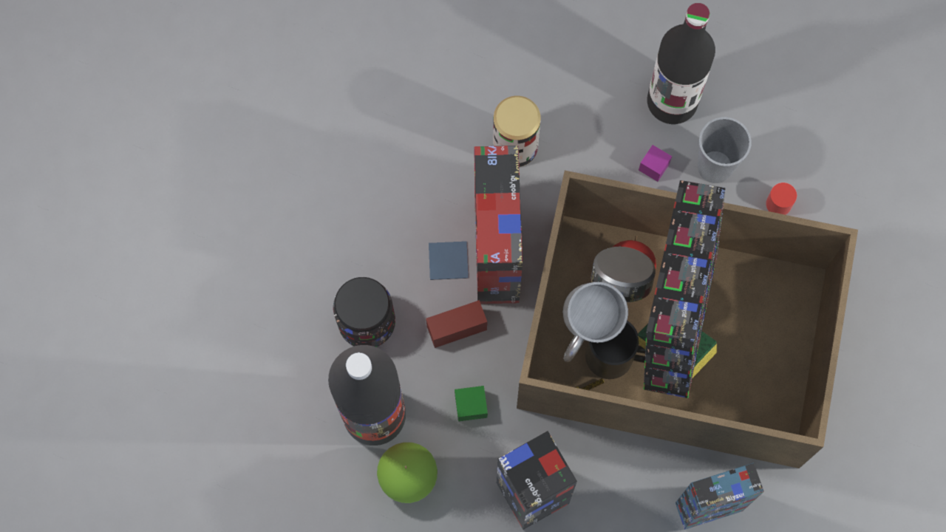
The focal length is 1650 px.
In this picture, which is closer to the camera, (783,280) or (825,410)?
(825,410)

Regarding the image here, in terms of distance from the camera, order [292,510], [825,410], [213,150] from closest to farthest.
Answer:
[825,410], [292,510], [213,150]

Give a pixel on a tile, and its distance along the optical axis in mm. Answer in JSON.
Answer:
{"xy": [448, 260], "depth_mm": 2374}

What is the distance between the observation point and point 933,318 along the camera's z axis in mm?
2349

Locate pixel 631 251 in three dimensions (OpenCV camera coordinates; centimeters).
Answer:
(21.8, -2.0, 227.0)

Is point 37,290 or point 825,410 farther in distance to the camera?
point 37,290

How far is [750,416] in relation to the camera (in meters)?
2.308

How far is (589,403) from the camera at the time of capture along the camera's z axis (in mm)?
2178

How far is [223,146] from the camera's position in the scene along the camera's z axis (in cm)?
242.8

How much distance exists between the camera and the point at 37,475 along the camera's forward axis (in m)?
2.292

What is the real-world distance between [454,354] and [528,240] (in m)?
0.199

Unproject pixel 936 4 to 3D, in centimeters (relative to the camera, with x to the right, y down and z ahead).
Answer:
(69.6, -39.4, 248.6)

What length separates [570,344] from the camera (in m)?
2.199

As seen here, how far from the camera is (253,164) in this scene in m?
2.420

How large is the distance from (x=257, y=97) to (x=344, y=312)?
1.307 feet

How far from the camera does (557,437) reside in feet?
7.558

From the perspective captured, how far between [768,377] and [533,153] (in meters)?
0.463

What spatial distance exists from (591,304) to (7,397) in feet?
2.727
